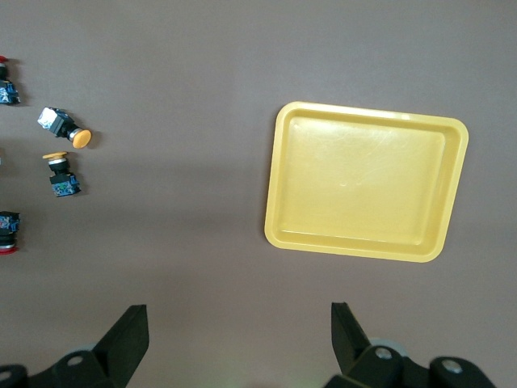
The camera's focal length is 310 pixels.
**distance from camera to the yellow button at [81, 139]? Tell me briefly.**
It's 0.549 metres away.

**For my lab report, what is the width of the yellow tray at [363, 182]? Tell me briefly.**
Approximately 0.333 metres.

